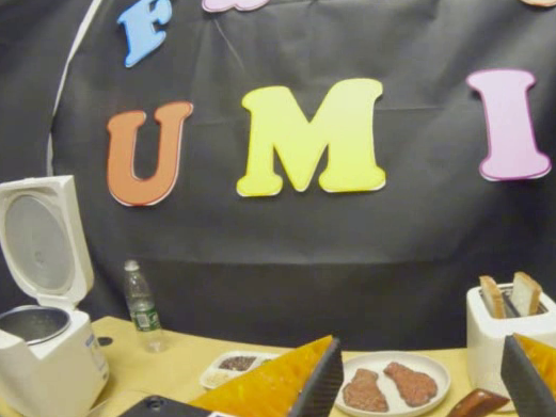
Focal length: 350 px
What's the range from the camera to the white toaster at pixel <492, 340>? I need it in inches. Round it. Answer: approx. 12 inches
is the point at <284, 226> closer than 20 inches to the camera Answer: no
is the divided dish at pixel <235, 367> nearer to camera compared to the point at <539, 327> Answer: no
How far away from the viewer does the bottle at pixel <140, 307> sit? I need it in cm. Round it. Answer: approx. 67 centimeters
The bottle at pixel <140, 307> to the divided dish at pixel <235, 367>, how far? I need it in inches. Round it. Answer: approx. 10 inches
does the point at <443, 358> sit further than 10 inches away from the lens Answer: yes
